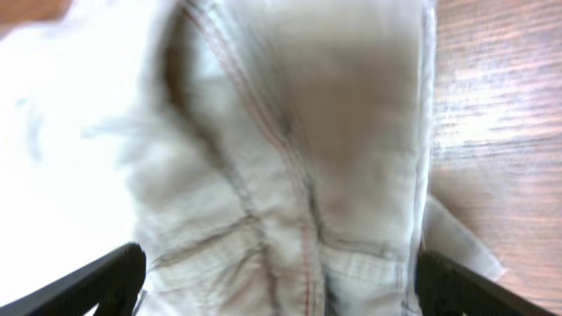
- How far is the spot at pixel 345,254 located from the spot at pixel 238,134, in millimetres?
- 84 mm
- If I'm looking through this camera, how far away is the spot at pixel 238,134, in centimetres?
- 15.2 cm
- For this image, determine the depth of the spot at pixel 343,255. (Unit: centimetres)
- 14.8 cm
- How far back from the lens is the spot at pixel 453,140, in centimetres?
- 12.3 cm
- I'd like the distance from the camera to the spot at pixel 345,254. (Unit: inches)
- 5.8 in
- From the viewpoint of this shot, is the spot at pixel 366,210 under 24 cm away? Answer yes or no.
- yes
